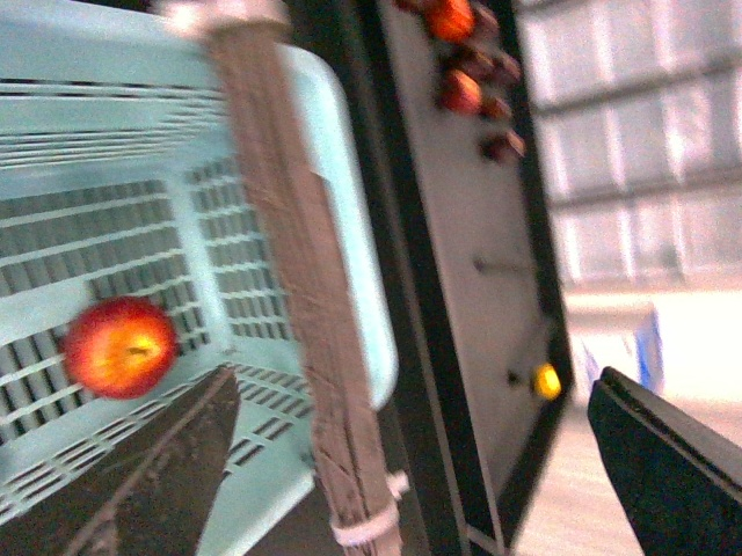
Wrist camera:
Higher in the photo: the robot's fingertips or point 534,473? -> the robot's fingertips
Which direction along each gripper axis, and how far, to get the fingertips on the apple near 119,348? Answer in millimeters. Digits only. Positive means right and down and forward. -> -201, 151, 203
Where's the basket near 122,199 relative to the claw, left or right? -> left
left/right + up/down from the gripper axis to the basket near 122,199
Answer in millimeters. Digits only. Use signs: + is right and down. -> -230, 71
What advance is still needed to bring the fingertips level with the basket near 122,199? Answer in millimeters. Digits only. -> 313
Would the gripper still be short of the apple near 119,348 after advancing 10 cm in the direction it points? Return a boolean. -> true
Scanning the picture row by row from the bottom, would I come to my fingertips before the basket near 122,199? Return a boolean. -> true
